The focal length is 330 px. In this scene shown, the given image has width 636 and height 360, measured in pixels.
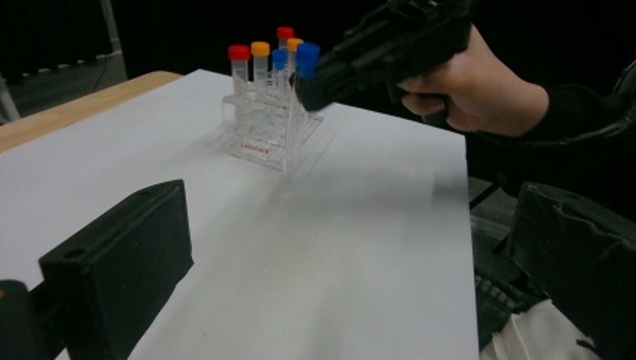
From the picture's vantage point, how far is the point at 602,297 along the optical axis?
6.3 centimetres

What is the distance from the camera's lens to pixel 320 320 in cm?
24.0

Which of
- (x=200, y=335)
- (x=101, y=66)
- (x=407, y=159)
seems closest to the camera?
(x=200, y=335)

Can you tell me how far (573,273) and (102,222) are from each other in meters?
0.099

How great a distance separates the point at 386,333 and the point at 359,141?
0.291 metres

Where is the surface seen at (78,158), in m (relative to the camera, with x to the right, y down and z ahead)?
(-0.266, -0.024, 0.361)

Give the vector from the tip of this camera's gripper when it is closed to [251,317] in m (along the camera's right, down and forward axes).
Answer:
(-0.058, 0.093, 0.123)

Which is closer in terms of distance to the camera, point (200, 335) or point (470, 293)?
point (200, 335)

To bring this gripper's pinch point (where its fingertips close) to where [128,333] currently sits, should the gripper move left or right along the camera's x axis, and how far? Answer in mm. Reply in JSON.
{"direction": "left", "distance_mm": 49}

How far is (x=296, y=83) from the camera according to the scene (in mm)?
238

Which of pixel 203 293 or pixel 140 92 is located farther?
pixel 140 92

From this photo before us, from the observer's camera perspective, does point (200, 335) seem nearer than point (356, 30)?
Yes

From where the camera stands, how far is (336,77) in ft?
0.764

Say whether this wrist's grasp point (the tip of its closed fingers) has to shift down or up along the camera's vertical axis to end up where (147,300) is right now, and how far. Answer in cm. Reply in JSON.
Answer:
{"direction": "down", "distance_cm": 2.0}

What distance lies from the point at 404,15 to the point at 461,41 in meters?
0.047

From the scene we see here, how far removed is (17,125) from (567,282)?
59.0 cm

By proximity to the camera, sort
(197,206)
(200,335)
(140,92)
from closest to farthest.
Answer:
(200,335) < (197,206) < (140,92)

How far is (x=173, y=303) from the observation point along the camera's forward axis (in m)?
0.236

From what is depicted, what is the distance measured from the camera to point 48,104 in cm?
165.5

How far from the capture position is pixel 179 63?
4.338 feet

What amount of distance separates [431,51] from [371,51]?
0.042 meters

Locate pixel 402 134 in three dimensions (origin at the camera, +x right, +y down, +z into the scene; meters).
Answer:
(0.135, -0.072, 0.510)

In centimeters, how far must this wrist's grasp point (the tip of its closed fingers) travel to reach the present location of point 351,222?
22.2

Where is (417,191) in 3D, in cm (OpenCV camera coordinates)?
(12.1, 1.3, 39.1)

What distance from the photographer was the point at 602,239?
6.3cm

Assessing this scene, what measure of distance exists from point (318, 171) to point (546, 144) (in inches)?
9.27

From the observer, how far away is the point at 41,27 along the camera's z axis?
183.9 centimetres
